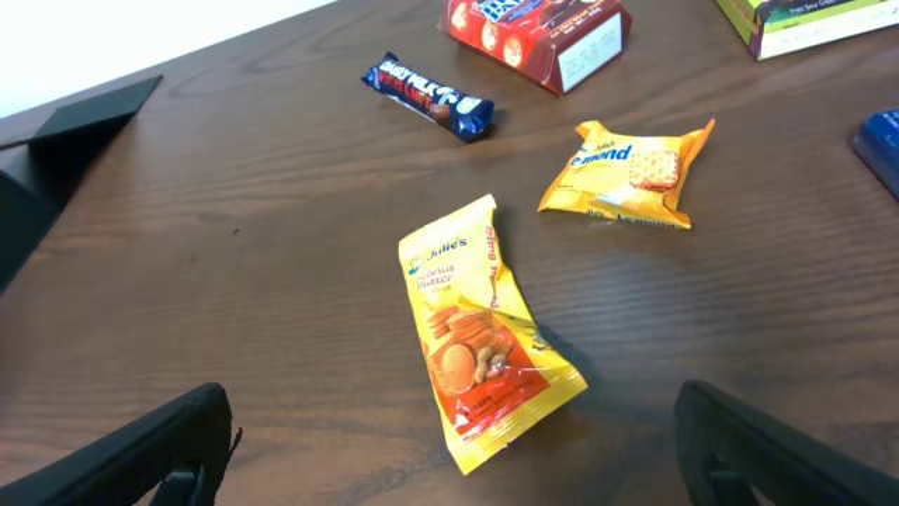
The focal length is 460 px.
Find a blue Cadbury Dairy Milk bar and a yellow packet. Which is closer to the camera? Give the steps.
Blue Cadbury Dairy Milk bar: pixel (454, 110), depth: about 31.2 cm
Yellow packet: pixel (503, 378), depth: about 19.3 cm
Comparison: 19.3 < 31.2
Closer to the camera: yellow packet
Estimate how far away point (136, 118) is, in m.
0.546
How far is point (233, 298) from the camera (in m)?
0.307
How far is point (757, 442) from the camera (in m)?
0.070
